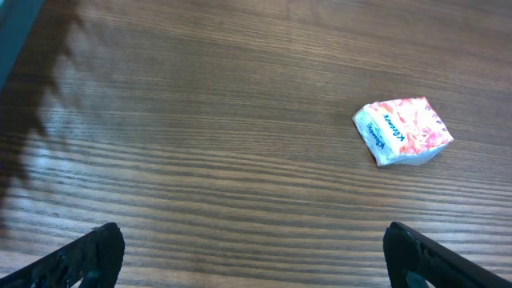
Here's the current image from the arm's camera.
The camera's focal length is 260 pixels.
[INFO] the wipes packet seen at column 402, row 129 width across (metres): 0.071
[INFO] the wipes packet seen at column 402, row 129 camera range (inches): 8.9
